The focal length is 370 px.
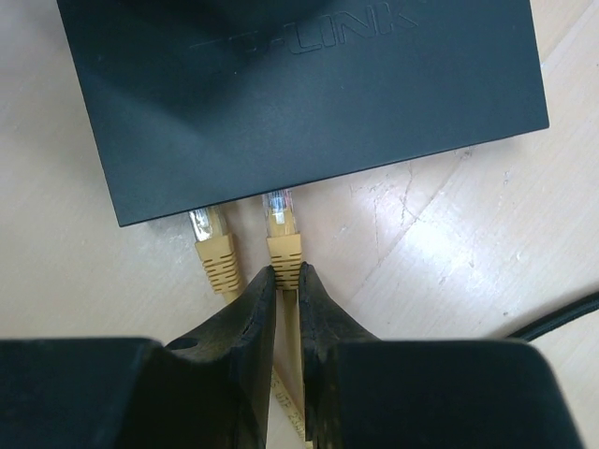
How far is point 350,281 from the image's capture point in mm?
160

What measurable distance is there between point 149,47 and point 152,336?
115mm

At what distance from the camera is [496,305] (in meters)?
0.163

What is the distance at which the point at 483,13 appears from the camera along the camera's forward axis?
0.416 feet

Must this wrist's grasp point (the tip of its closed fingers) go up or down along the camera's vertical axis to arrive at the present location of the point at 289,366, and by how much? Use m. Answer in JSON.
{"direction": "down", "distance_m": 0.041}

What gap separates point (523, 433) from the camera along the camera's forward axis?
30 mm

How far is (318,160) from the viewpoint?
129mm

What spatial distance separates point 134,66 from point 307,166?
0.220 feet

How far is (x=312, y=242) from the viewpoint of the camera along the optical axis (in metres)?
0.158

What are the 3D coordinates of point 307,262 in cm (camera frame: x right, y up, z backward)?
(0.3, -1.5, -15.7)

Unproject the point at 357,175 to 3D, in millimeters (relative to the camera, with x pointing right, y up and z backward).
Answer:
(23, 22, -156)

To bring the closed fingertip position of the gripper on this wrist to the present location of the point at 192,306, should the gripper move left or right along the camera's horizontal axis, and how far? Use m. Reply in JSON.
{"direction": "left", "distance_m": 0.042}

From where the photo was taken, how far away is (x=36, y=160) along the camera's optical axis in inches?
5.96

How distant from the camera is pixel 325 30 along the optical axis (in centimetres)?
12.4

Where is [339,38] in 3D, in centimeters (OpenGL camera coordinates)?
(1.3, 6.4, -12.5)

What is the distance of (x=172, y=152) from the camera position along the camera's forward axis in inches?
4.98

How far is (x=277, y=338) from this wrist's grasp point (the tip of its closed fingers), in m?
0.031

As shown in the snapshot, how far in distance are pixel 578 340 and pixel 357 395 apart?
0.604ft

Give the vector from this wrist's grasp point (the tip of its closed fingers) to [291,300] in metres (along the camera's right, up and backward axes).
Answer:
(0.001, -0.011, -0.003)

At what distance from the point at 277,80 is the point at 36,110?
0.104 meters

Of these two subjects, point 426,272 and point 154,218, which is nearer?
point 154,218

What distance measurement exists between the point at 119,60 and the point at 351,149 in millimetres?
84

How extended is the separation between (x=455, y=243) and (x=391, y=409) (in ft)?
0.466

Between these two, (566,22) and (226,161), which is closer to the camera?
(226,161)
